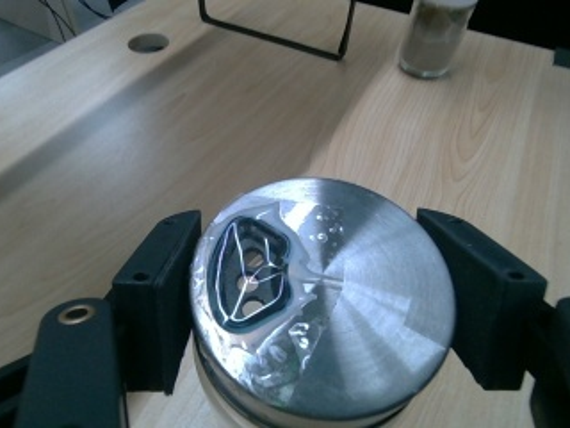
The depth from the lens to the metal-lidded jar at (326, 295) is 7.9 cm.
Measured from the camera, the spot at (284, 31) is 68.3 cm away.
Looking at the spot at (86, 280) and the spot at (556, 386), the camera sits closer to the spot at (556, 386).
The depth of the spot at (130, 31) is 65.5 cm.
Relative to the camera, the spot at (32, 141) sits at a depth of 46.6 cm.
